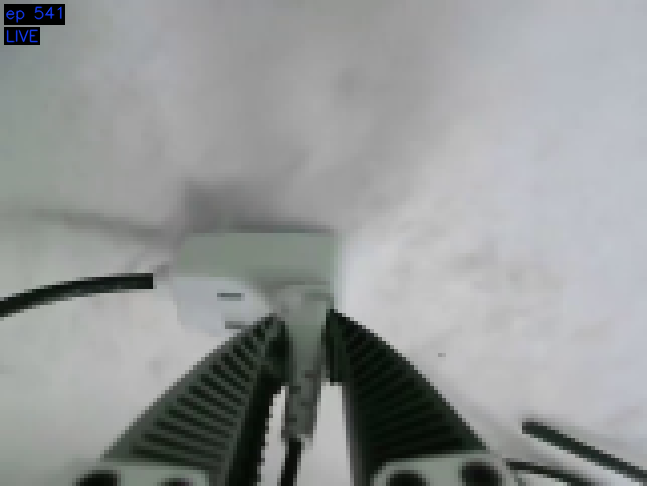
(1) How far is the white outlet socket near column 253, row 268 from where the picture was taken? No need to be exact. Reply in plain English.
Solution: Depth: 13 centimetres.
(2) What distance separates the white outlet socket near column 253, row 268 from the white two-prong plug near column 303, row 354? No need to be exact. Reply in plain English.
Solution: roughly 3 centimetres
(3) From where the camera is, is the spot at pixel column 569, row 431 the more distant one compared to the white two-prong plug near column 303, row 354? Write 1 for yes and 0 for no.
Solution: 1
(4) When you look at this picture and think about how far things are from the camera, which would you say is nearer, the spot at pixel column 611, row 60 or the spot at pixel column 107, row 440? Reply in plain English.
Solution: The spot at pixel column 611, row 60 is the nearer one.
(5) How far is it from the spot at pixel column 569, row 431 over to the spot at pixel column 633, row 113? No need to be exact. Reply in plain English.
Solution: The distance is about 10 centimetres.
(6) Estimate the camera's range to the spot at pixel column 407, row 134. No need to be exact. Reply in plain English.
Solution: Approximately 11 centimetres.
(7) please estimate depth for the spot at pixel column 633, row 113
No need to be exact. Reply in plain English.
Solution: 10 centimetres from the camera.
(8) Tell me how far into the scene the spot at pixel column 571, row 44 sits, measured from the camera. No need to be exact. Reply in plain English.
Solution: The spot at pixel column 571, row 44 sits about 10 centimetres away.
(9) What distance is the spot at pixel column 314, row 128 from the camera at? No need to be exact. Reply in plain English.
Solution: Its depth is about 11 centimetres.
